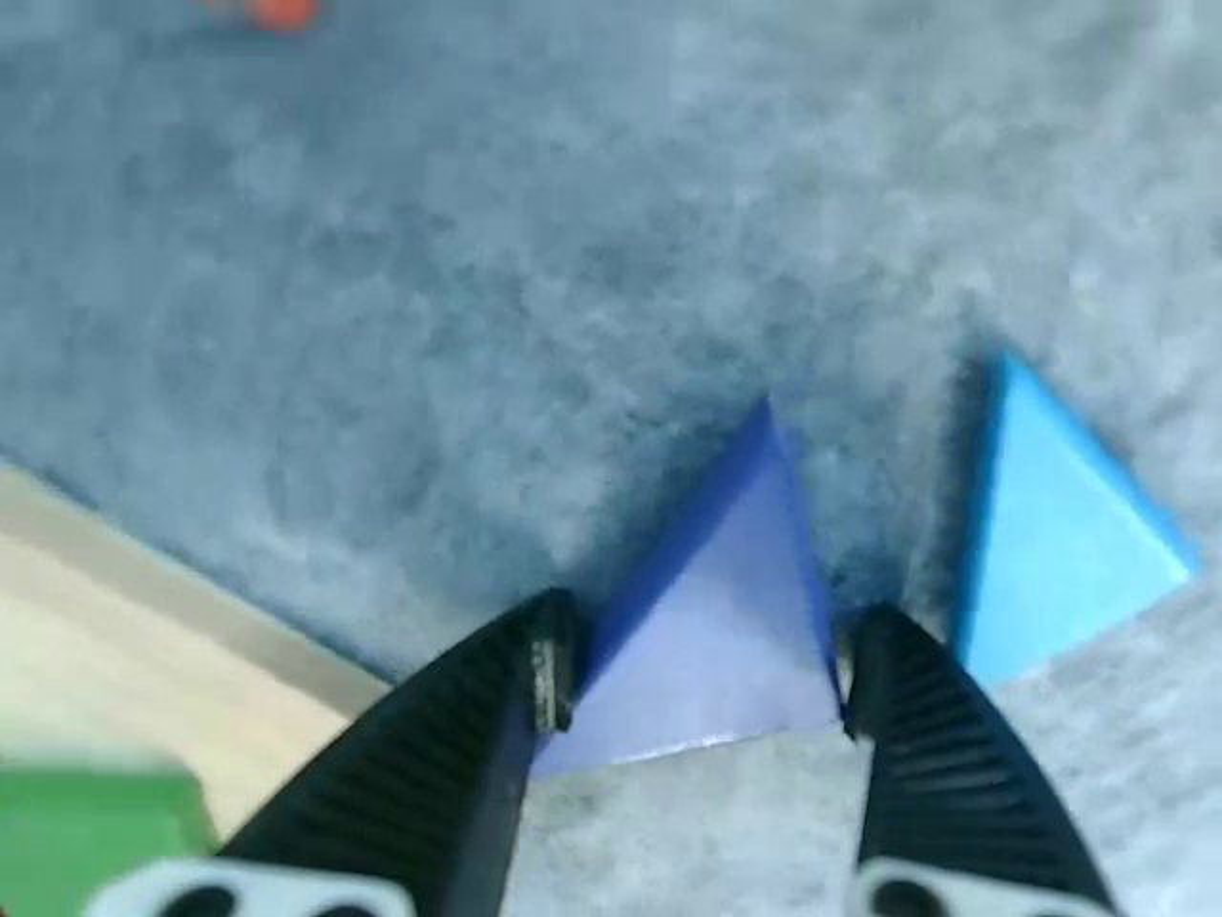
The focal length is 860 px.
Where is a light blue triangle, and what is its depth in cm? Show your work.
Location: (1049, 526)
Edge pixels: (954, 596), (1108, 453)
Span in pixels = √((1108 - 954)² + (596 - 453)²) = 210 px
Physical span ≈ 2.6 cm
Depth = focal length × physical span / span in pixels = 860 × 2.6 / 210 = 10.6 cm
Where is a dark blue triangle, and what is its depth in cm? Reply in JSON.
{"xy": [715, 612], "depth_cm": 10.5}
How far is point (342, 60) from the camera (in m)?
0.083
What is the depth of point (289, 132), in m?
0.087
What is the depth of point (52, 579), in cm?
10.8
